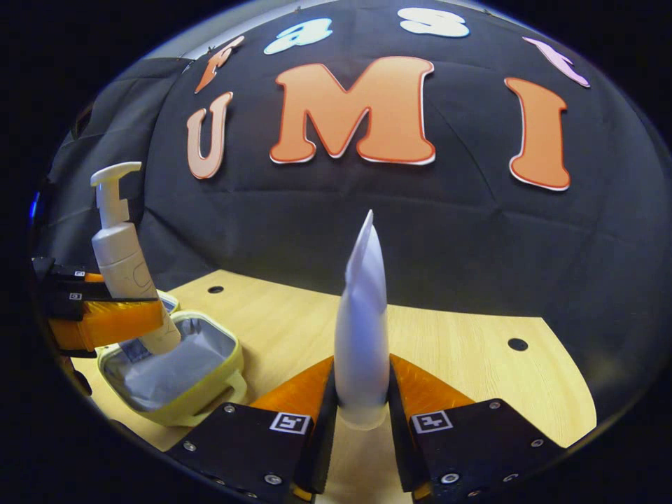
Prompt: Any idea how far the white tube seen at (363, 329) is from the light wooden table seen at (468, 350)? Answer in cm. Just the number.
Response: 41.5

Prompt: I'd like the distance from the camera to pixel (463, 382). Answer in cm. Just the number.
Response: 27.9

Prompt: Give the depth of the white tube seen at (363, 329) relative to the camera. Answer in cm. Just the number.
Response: 9.3

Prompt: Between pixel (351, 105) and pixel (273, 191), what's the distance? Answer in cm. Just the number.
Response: 28.7

